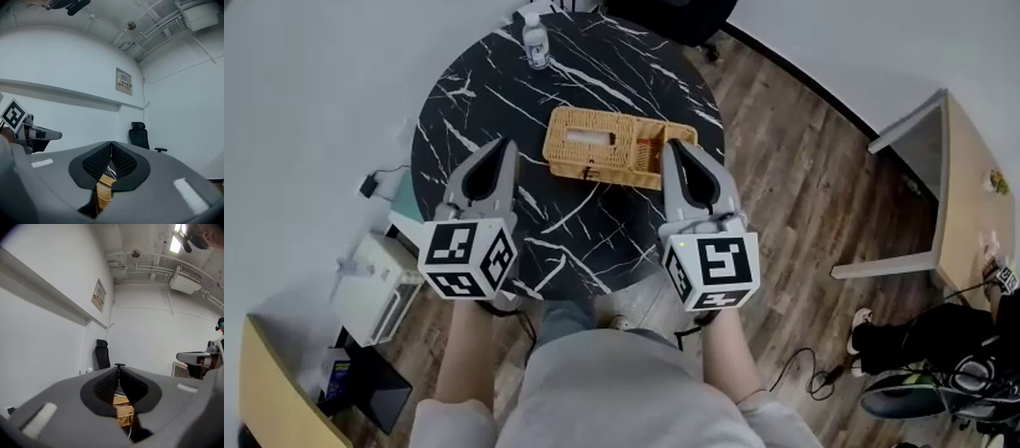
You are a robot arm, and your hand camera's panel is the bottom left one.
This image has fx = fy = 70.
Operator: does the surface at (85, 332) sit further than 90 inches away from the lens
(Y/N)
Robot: N.
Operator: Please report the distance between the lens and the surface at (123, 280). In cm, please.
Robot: 158.7 centimeters.
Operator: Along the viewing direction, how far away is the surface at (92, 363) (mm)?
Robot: 1157 millimeters.
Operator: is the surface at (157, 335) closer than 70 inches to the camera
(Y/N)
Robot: Y.
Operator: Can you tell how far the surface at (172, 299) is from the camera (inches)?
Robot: 52.6 inches.
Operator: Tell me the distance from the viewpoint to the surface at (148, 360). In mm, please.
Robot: 1360 millimeters.
